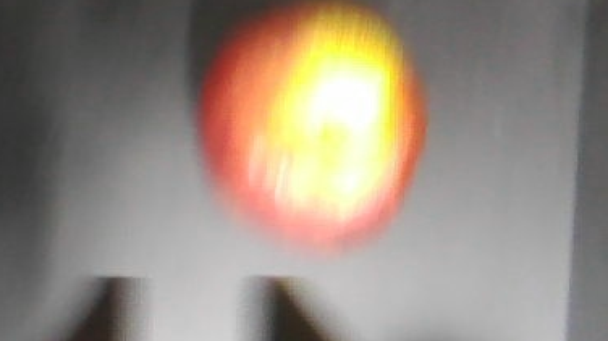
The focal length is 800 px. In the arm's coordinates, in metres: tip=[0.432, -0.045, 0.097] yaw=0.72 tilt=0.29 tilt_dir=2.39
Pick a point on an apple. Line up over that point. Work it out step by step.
Apple: pixel (314, 113)
Spot straight below the gripper: (212, 173)
Offset right in the image ≈ 0.031 m
Offset up in the image ≈ 0.029 m
Image right, in the arm's axes = (cos(yaw), sin(yaw)) = (cos(0.72), sin(0.72)) = (0.752, 0.659)
Image up, in the arm's axes = (-sin(yaw), cos(yaw)) = (-0.659, 0.752)
Move = offset right * image right + offset up * image up = 0.031 * (0.752, 0.659) + 0.029 * (-0.659, 0.752) = (0.004, 0.042) m
New position = tip + move = (0.432, -0.045) + (0.004, 0.042) = (0.436, -0.003) m
Length of the move = sqrt(0.004^2 + 0.042^2) = 0.042 m
Lined up to begin with (within 0.02 m)? 0.042 >= 0.02, so no
